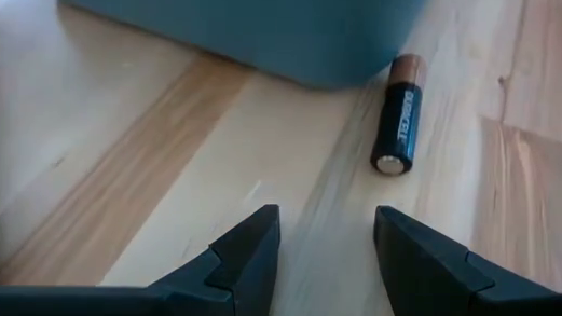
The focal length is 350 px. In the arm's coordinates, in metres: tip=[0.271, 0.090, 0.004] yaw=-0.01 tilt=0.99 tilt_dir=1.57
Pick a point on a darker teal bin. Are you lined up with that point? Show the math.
Darker teal bin: at (312, 23)
Going straight down, the gripper lands at: (329, 226)
Gap right in the picture ≈ -0.005 m
Gap up in the picture ≈ 0.048 m
Picture right, in the arm's axes = (cos(yaw), sin(yaw)) = (cos(-0.01), sin(-0.01)) = (1.000, -0.010)
Picture up, in the arm's axes = (-sin(yaw), cos(yaw)) = (0.010, 1.000)
Move = gap right × picture right + gap up × picture up = -0.005 × (1.000, -0.010) + 0.048 × (0.010, 1.000) = (-0.005, 0.048) m
New position = tip + move = (0.271, 0.090) + (-0.005, 0.048) = (0.266, 0.138) m
Length of the move = √((-0.005)² + 0.048²) = 0.048 m
Lined up (within 0.02 m)? 0.048 ≥ 0.02, so no
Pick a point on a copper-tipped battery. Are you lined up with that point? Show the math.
Copper-tipped battery: at (398, 122)
Going straight down, the gripper lands at: (329, 226)
Gap right in the picture ≈ 0.025 m
Gap up in the picture ≈ 0.033 m
Picture right, in the arm's axes = (cos(yaw), sin(yaw)) = (cos(-0.01), sin(-0.01)) = (1.000, -0.010)
Picture up, in the arm's axes = (-sin(yaw), cos(yaw)) = (0.010, 1.000)
Move = gap right × picture right + gap up × picture up = 0.025 × (1.000, -0.010) + 0.033 × (0.010, 1.000) = (0.025, 0.033) m
New position = tip + move = (0.271, 0.090) + (0.025, 0.033) = (0.296, 0.123) m
Length of the move = √(0.025² + 0.033²) = 0.041 m
Lined up (within 0.02 m)? 0.041 ≥ 0.02, so no
